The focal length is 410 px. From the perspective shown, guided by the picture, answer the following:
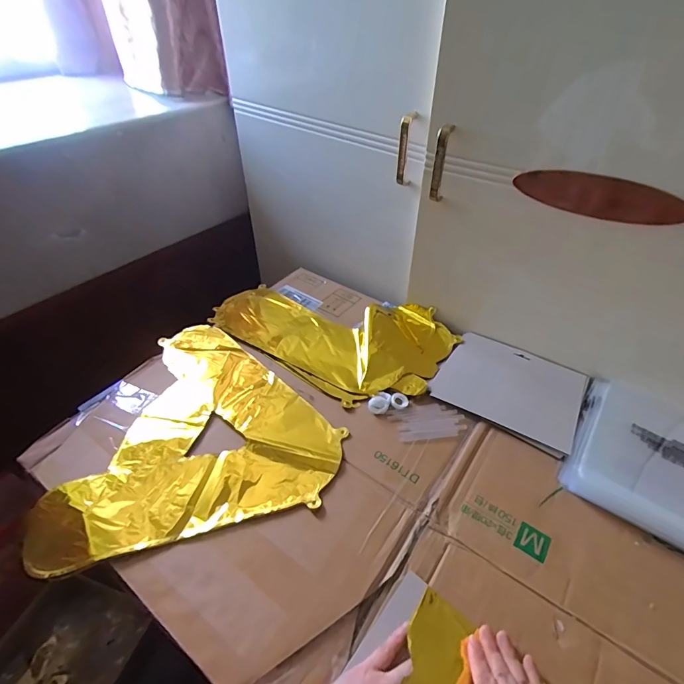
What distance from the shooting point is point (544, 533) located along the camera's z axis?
1.527 ft

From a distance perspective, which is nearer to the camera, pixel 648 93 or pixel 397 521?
pixel 397 521

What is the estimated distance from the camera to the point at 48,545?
0.485 m

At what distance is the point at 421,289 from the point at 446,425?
263 millimetres

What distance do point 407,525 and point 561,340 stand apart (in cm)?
39.4

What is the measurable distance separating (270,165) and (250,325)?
1.642ft

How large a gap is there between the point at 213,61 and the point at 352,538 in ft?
3.975

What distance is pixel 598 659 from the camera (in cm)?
38.0

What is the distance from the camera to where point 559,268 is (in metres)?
0.629

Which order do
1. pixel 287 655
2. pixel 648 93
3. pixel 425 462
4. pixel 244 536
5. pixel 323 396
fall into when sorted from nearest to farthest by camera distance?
pixel 287 655 → pixel 244 536 → pixel 425 462 → pixel 323 396 → pixel 648 93

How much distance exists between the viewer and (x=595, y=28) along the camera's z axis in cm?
91.3

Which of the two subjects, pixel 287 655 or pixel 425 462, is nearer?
pixel 287 655

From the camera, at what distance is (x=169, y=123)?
36.65 inches

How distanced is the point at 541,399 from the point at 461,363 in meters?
0.127

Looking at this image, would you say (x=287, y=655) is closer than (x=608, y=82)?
Yes

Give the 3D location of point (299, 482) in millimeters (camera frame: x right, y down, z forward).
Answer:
(-53, 172, 498)

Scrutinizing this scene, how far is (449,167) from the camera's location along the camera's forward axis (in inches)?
22.65

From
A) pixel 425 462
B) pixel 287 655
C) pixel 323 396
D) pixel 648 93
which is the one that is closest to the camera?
pixel 287 655

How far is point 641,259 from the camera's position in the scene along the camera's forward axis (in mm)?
587

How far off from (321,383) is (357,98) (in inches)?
41.56

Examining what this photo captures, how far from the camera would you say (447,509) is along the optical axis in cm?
48.5

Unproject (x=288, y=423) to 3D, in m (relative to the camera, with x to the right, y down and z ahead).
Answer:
(-0.075, 0.115, 0.571)

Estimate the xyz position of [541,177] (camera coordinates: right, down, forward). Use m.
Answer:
(0.257, -0.212, 0.522)
